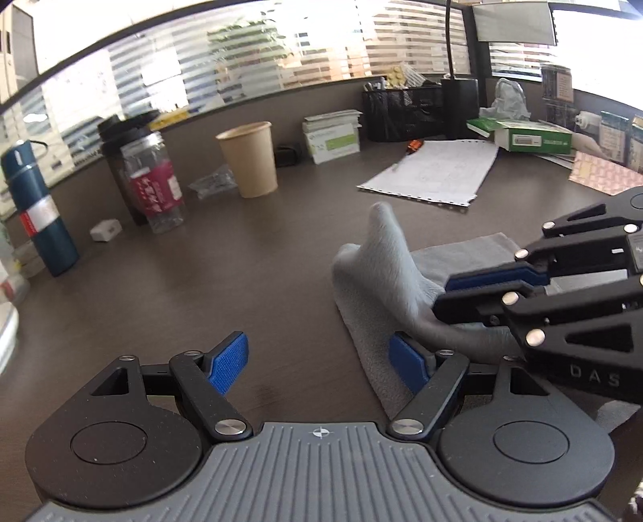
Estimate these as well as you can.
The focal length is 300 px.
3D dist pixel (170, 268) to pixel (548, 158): 57.2 centimetres.
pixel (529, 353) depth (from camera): 8.1 centimetres.
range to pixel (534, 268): 11.4 centimetres.
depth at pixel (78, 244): 43.0 centimetres.
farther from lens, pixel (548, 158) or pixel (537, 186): Pixel (548, 158).
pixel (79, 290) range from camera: 29.0 centimetres.
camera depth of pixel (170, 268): 28.6 centimetres.
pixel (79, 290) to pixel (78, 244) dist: 21.8 centimetres.
